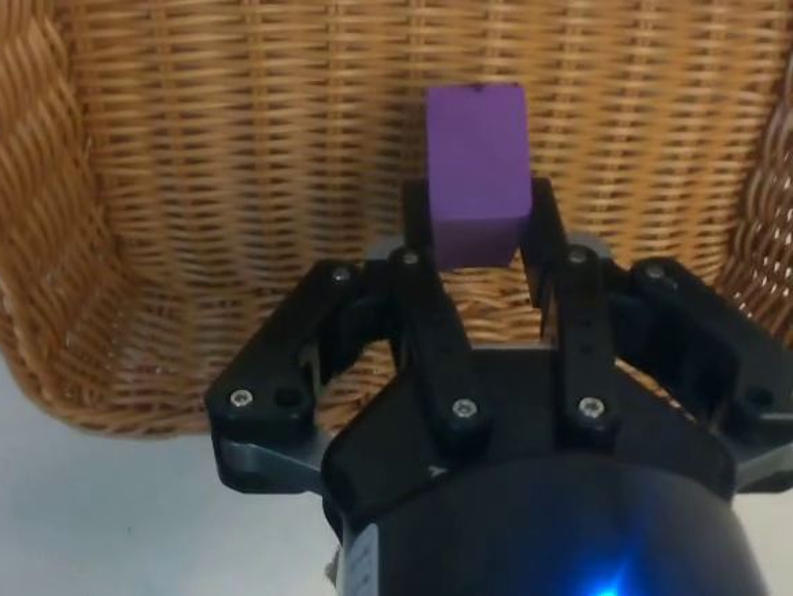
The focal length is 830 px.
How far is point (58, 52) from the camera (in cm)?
26.9
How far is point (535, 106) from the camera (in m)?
0.292
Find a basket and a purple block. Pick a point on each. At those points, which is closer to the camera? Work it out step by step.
Basket: pixel (148, 164), depth ≈ 29.8 cm
Purple block: pixel (478, 124), depth ≈ 21.5 cm
Compare the depths: 21.5 < 29.8
Closer: purple block
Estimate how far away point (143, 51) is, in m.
0.274
